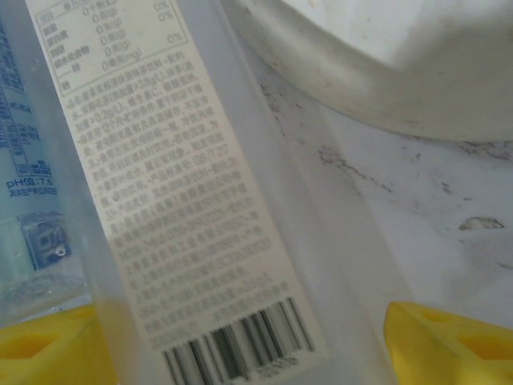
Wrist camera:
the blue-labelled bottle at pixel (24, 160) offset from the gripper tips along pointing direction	1.8 cm
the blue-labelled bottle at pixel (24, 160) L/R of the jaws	Left
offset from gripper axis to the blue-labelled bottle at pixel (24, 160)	Left by 6.9 cm; up by 4.2 cm
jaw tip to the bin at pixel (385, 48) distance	7.8 cm
